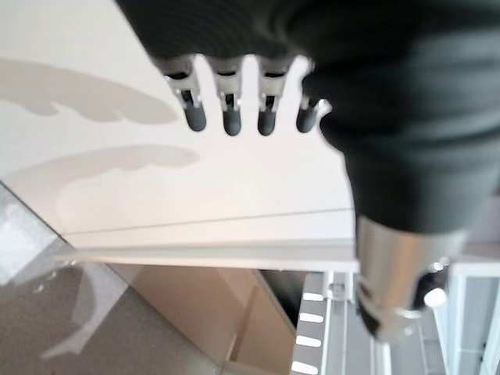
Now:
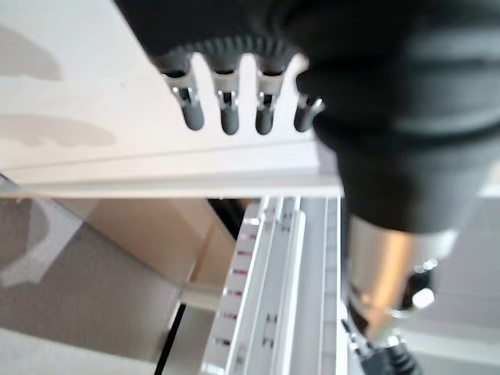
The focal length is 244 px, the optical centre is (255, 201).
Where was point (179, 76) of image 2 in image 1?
on the gripper
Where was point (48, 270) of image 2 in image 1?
[90, 340]
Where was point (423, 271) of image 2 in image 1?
on the gripper
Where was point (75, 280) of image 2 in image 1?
[114, 352]
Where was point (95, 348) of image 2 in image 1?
out of view
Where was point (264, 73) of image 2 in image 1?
on the gripper
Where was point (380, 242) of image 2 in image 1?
on the gripper
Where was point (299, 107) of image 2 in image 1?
on the gripper
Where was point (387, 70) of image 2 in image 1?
on the gripper
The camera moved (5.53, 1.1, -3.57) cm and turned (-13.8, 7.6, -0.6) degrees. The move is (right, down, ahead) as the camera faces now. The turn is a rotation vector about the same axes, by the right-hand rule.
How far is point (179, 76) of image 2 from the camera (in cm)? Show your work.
Match in image 1: it moves with the camera, so can't triangulate
Estimated depth ≈ 12.2 cm
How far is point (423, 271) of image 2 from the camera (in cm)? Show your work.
Match in image 1: it moves with the camera, so can't triangulate
Estimated depth ≈ 9.2 cm
